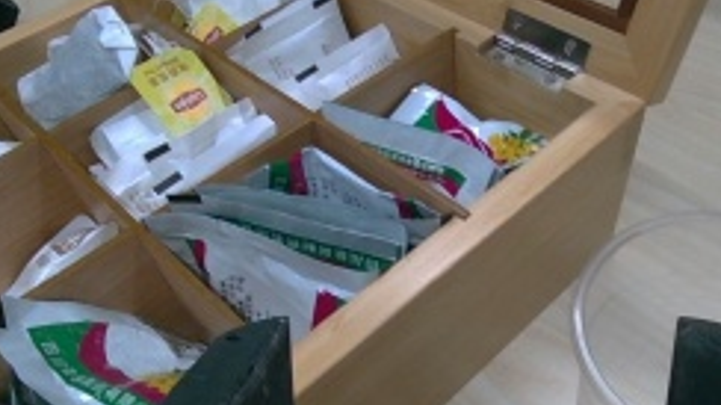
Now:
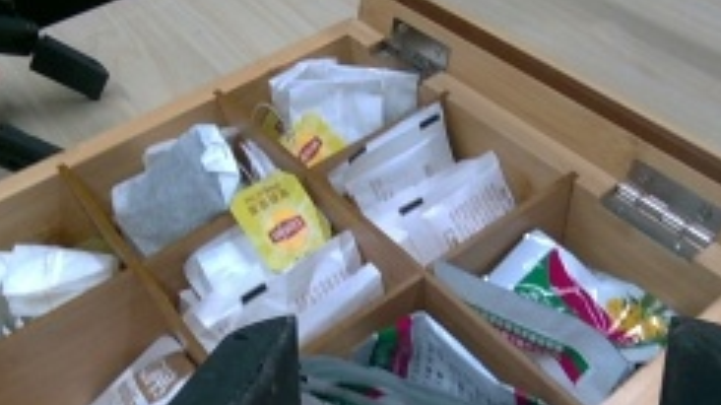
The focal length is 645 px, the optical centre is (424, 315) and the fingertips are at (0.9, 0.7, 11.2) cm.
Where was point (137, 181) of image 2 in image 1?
[41, 71]
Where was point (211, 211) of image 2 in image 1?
[113, 85]
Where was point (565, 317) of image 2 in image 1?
[442, 138]
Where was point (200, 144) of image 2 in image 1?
[97, 25]
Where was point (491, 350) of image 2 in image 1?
[375, 169]
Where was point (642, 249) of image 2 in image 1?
[519, 89]
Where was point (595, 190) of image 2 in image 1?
[474, 41]
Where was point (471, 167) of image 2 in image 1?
[363, 40]
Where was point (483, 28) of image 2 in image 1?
out of view
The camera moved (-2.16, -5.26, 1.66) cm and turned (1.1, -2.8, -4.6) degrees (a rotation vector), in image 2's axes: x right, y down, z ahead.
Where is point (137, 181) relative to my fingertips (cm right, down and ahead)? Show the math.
Match in image 1: (41, 71)
Lens distortion: small
Corrected for the turn = (41, 71) rotated by (-1.1, 2.8, 4.6) degrees = (104, 64)
Disparity in y = 64 - 181 = -117 px
Pixels from centre = 64 - 315 = -251 px
Depth = (focal length * move down - pixels from centre * move ahead) / disparity = (645 * (-5.26) - (-251) * 1.66) / (-117) = (-3392.7 - (-416.66)) / (-117) = -2976.04 / (-117) = 25.4 cm
Right of the camera = (x - centre x) * depth / focal length = (137 - 424) * 25.4 / 645 = -11.3 cm
Down from the camera = (y - centre y) * depth / focal length = (181 - 315) * 25.4 / 645 = -5.3 cm
From the fingertips = (right, down, depth) - fingertips = (-11.3, -5.3, 25.4) - (0.9, 0.7, 11.2) = (-12.2, -6.0, 14.2) cm
Would closing now pinch that exact spot? no
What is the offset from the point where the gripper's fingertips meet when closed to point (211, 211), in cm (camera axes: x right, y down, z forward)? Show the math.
Match in image 1: (113, 85)
Lens distortion: small
Corrected for the turn = (113, 85) rotated by (-1.1, 2.8, 4.6) degrees = (171, 81)
Disparity in y = 81 - 211 = -130 px
Pixels from centre = 81 - 315 = -234 px
Depth = (focal length * move down - pixels from centre * move ahead) / disparity = (645 * (-5.26) - (-234) * 1.66) / (-130) = (-3392.7 - (-388.44)) / (-130) = -3004.26 / (-130) = 23.1 cm
Right of the camera = (x - centre x) * depth / focal length = (211 - 424) * 23.1 / 645 = -7.6 cm
Down from the camera = (y - centre y) * depth / focal length = (211 - 315) * 23.1 / 645 = -3.7 cm
From the fingertips = (right, down, depth) - fingertips = (-7.6, -3.7, 23.1) - (0.9, 0.7, 11.2) = (-8.5, -4.4, 11.9) cm
Would closing now pinch that exact spot? no
